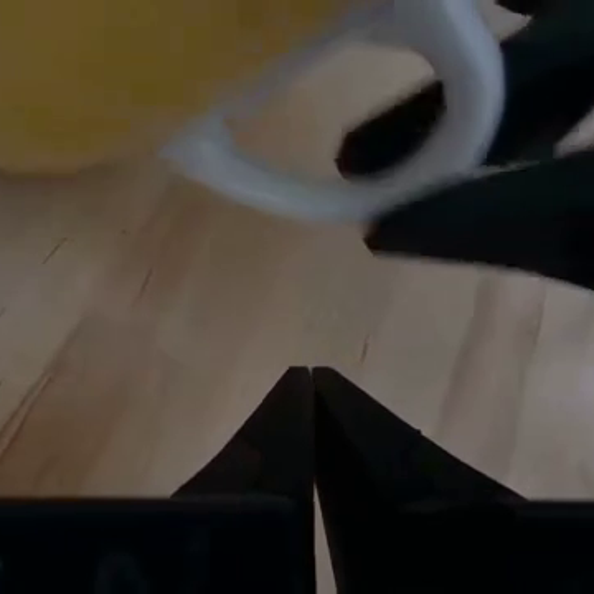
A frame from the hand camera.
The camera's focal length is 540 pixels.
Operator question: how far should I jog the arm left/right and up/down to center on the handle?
right 16 millimeters; up 67 millimeters

